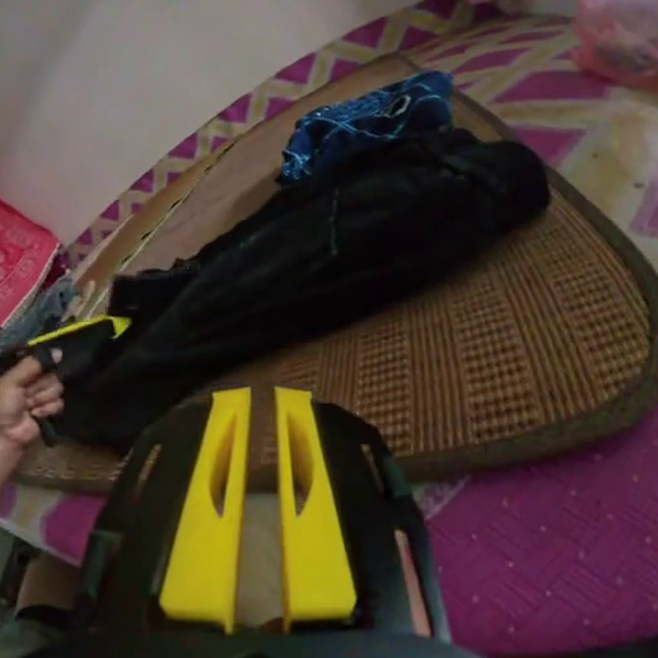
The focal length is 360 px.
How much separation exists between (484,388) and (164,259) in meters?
0.818

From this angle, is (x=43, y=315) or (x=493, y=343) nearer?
(x=493, y=343)

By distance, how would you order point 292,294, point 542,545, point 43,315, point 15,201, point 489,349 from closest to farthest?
point 542,545 < point 489,349 < point 292,294 < point 43,315 < point 15,201

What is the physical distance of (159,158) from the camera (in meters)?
2.089

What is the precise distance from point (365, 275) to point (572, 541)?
0.729 ft

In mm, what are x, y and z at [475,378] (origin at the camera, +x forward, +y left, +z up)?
(206, -87, -27)

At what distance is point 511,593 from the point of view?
4.90 inches

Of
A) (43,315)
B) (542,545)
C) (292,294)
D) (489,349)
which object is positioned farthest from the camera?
(43,315)

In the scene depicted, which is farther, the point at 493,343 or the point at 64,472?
the point at 64,472

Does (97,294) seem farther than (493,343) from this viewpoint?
Yes

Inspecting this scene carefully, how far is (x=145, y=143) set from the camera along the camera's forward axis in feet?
6.621

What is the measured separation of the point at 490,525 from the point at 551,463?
4.5 cm

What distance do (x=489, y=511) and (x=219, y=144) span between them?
2345mm

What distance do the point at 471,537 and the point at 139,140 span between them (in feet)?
8.600

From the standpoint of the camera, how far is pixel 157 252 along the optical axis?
3.005 ft

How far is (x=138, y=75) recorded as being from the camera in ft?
5.640

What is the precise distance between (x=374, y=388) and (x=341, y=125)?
0.510 meters

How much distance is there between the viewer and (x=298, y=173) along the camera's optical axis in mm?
564

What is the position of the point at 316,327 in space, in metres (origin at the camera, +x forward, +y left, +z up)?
(0.308, 0.011, 0.001)

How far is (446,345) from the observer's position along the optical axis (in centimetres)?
23.4

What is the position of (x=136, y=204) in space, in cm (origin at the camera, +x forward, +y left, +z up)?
(229.5, 132.6, 94.2)

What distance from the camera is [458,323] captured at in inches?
9.50

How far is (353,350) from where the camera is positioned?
0.902 feet
